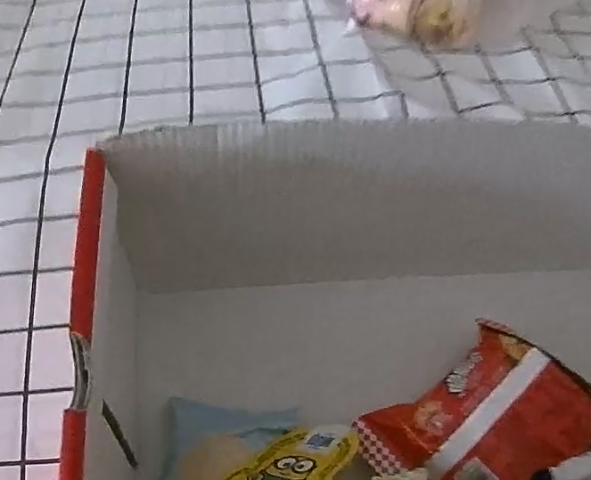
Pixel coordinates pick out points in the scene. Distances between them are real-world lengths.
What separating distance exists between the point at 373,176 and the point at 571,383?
134mm

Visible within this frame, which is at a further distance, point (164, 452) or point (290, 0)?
point (290, 0)

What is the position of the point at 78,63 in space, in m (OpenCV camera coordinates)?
(-0.164, -0.139, 0.484)

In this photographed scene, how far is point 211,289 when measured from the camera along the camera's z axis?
1.155 feet

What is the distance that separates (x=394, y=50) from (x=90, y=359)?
36.8 cm

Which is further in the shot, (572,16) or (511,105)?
(572,16)

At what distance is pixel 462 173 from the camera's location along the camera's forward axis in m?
0.306

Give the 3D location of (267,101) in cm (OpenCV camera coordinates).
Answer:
(-1.9, -9.6, 45.4)

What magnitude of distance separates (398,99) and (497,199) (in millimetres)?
147

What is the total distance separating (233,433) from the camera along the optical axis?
288 millimetres

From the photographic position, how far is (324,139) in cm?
28.6

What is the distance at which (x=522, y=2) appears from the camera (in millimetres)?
483

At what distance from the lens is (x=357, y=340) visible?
0.338 metres

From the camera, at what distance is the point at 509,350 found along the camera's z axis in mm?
299

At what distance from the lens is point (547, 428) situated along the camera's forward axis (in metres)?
0.277

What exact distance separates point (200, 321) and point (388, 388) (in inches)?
4.01

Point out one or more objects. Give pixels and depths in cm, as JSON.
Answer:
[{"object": "red-and-white cardboard box", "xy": [376, 218], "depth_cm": 32.5}, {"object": "red snack bag", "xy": [492, 423], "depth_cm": 27.9}, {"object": "pale blue packet", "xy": [214, 437], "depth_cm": 28.7}]

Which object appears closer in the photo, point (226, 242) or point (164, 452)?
point (164, 452)
